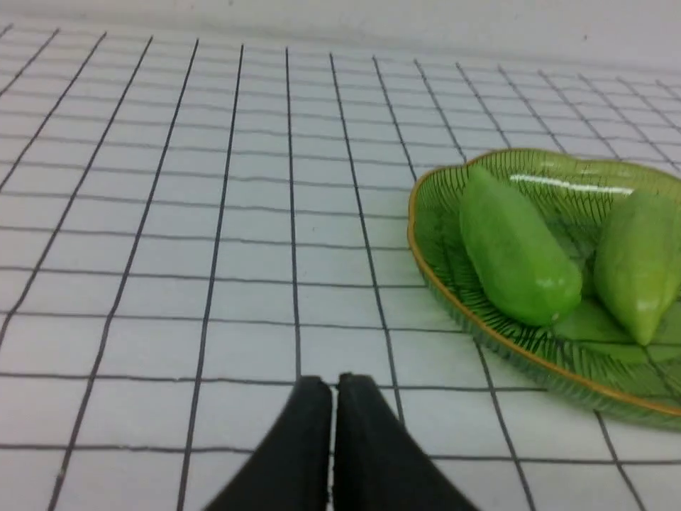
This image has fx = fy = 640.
In camera coordinates, the surface at [630, 360] has a depth of 35.4 cm.
Of the surface at [614, 377] and the surface at [121, 45], the one sitting further away is the surface at [121, 45].
The surface at [37, 29] is at a depth of 64.8 cm.
By my estimate, the surface at [22, 299] is 32.9 cm from the camera.
